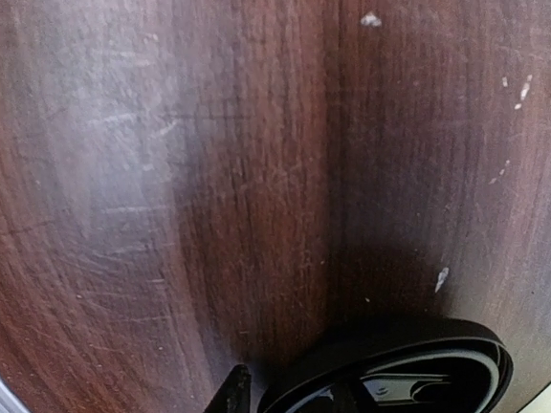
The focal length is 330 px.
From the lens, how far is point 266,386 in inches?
4.04

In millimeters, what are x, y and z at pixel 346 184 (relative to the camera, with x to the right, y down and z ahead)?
(17, -5, 74)

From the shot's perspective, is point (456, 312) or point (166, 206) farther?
point (456, 312)

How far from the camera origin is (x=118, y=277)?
79 millimetres

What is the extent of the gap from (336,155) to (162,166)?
3.9 centimetres

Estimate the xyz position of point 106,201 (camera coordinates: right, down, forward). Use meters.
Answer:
(-0.040, -0.001, 0.070)

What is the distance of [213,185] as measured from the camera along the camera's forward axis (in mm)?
71

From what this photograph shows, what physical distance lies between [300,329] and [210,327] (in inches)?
1.04

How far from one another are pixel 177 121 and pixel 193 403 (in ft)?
0.331

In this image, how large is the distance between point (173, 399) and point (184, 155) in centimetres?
9.1

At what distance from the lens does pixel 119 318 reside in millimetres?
84

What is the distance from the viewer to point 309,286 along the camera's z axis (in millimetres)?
85

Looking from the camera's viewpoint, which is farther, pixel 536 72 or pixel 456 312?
pixel 456 312

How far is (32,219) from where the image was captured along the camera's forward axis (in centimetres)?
6.9

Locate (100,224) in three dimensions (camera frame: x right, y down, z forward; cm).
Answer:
(-4.3, 0.4, 7.2)

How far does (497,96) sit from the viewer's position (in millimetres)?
68

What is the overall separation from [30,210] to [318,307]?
0.274 feet

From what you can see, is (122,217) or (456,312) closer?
(122,217)

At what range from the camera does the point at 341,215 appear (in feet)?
0.254

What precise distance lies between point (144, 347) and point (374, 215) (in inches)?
3.10

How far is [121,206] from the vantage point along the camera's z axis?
7.1 cm
